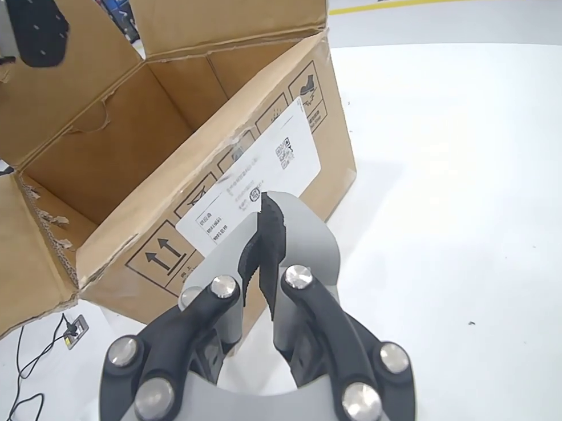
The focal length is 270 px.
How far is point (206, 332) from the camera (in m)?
0.078
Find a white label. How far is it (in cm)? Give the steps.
Pixel: (281, 161)
Edge pixels: (198, 250), (310, 132)
Apparent span = √((310 - 198)² + (250 - 132)²) = 163 px
Physical span ≈ 12.5 cm
Distance = focal length · physical span / apparent span = 270 · 12.5 / 163 = 20.7 cm
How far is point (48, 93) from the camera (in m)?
0.292
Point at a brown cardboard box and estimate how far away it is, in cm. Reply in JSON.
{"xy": [113, 142], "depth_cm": 35.3}
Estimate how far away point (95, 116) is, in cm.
33.0
